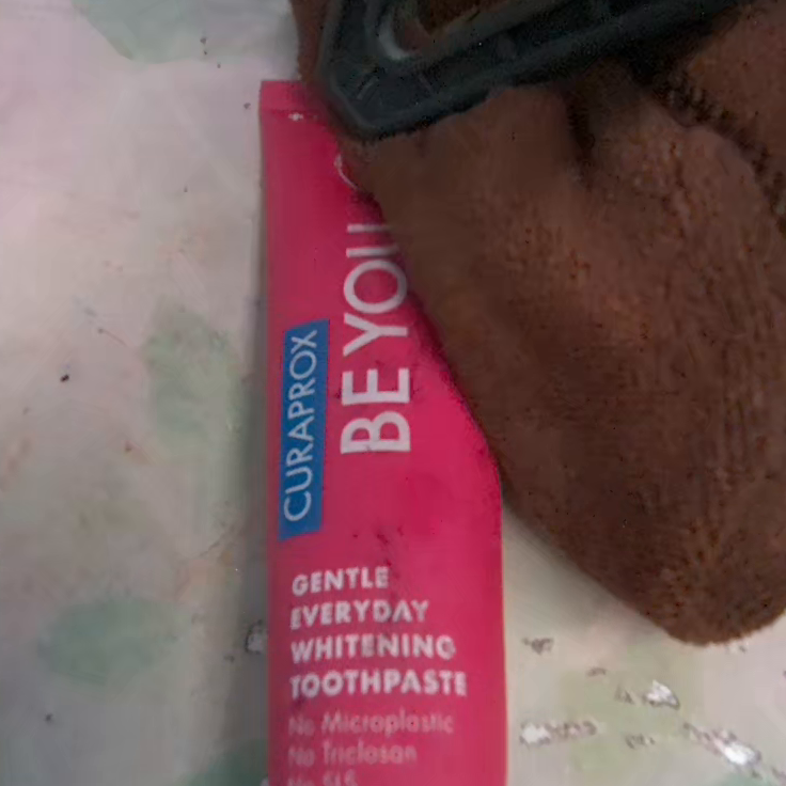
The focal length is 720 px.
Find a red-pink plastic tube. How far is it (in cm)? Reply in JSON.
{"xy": [388, 557], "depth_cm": 9.3}
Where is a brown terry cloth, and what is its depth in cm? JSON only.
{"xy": [720, 281], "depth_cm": 8.6}
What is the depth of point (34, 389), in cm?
12.0
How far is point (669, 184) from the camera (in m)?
0.09
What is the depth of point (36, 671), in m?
0.11
